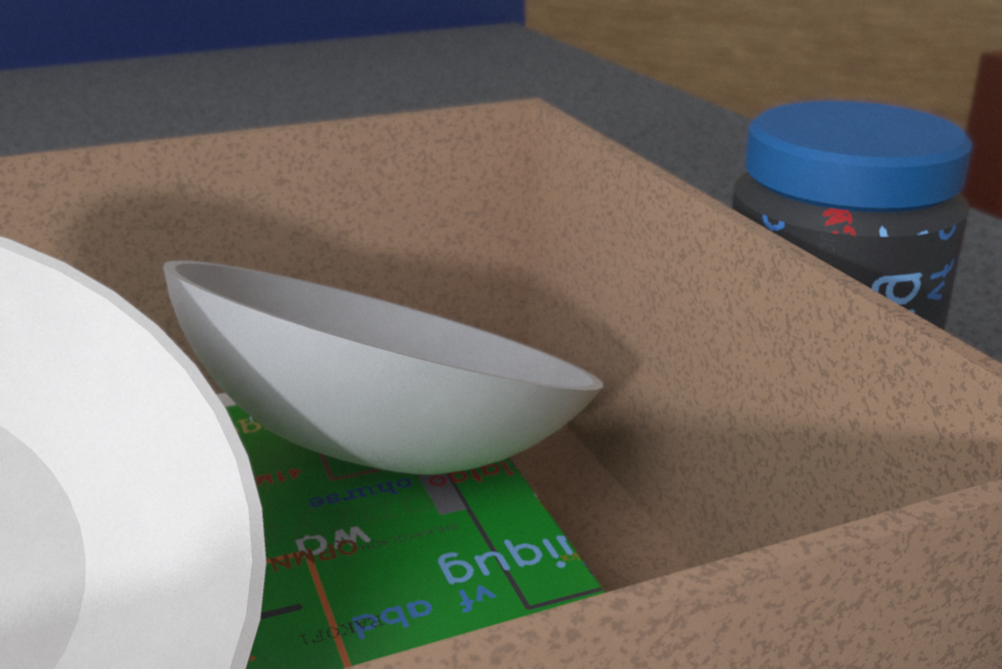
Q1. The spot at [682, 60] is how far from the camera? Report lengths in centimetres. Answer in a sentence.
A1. The spot at [682, 60] is at a depth of 339.2 cm.

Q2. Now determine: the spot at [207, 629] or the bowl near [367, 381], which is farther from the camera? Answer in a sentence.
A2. In this photo, of the spot at [207, 629] and the bowl near [367, 381], the more distant one is the bowl near [367, 381].

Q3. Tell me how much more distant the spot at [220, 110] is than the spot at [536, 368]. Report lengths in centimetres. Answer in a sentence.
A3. Compared with the spot at [536, 368], the spot at [220, 110] is farther from the lens by 48.0 cm.

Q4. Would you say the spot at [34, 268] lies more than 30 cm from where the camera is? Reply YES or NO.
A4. NO

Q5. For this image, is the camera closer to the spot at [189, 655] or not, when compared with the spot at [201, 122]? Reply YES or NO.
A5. YES

